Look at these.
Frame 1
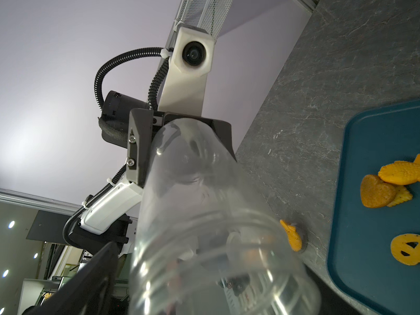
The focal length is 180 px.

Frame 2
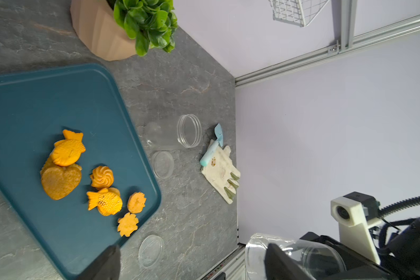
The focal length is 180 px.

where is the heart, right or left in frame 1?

right

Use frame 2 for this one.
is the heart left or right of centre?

left

